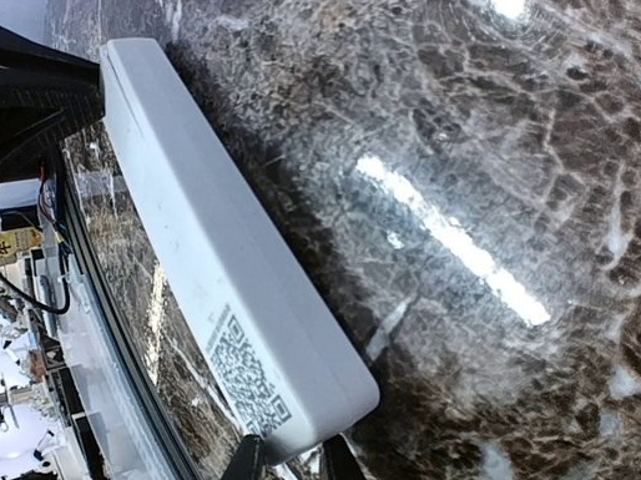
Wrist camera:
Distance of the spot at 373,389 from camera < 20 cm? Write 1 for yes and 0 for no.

1

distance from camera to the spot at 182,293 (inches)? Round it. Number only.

4

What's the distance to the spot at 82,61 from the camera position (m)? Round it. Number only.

0.14

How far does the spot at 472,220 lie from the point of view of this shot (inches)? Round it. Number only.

3

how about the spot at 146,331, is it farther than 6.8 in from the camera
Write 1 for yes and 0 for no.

1

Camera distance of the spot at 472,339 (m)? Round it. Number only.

0.07

